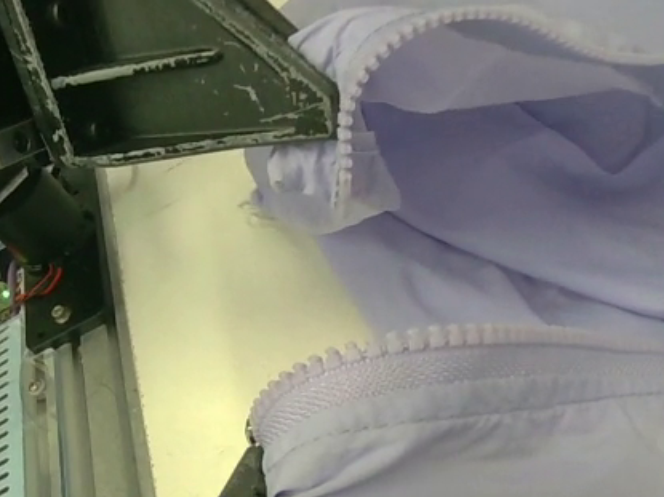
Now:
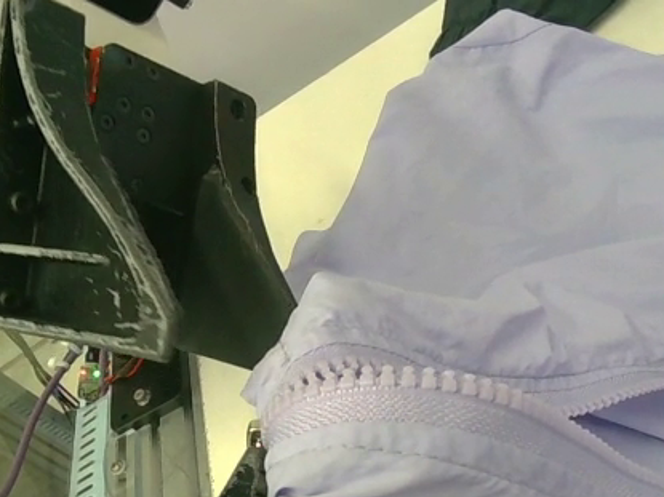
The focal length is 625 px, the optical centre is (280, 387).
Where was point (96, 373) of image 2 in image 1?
[5, 293]
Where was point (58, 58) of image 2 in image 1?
out of view
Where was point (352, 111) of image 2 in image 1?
hidden
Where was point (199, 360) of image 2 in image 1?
[120, 277]
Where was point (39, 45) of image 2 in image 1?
out of view
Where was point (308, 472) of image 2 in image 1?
moved
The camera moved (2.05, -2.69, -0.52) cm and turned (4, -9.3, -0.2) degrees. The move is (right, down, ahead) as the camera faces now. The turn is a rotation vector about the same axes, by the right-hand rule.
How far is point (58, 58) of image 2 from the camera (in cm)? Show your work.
Match in image 1: out of view, so can't triangulate
Depth by eye ~ 18.4 cm
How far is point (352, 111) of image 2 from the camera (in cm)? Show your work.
Match in image 1: hidden, so can't triangulate
Depth by eye ~ 55.8 cm
